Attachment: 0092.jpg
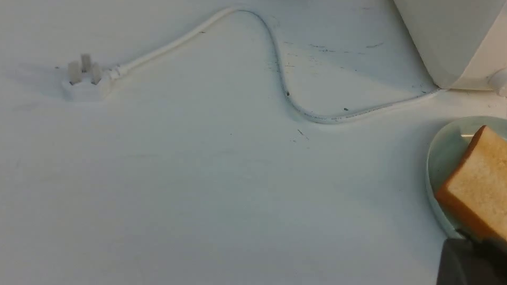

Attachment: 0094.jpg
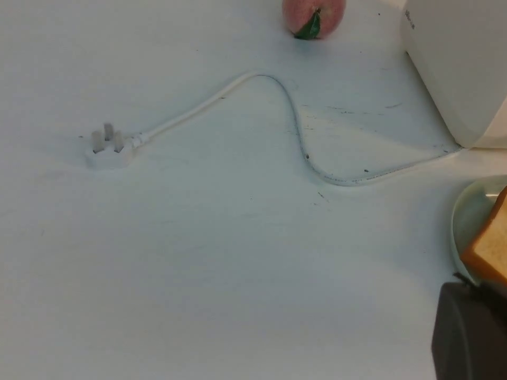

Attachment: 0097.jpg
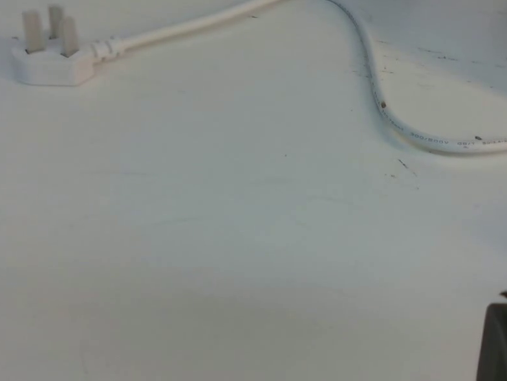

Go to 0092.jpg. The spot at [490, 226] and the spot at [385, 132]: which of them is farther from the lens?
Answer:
spot at [385, 132]
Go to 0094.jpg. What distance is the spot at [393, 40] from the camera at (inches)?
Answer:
25.1
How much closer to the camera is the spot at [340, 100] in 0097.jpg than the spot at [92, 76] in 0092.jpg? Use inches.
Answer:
3.4
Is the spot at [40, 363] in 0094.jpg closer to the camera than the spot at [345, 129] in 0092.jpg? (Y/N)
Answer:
Y.
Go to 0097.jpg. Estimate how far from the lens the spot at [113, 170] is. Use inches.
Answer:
10.3
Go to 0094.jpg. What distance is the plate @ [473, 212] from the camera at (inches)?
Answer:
17.2
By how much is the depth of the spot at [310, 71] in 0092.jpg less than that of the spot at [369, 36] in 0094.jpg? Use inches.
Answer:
5.4
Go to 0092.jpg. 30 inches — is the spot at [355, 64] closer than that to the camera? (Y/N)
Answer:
Y.
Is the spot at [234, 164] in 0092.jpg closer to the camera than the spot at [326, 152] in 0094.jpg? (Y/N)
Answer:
Y.
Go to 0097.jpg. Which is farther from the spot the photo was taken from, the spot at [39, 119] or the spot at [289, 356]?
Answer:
spot at [39, 119]
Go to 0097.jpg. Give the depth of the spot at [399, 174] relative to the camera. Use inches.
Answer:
11.6
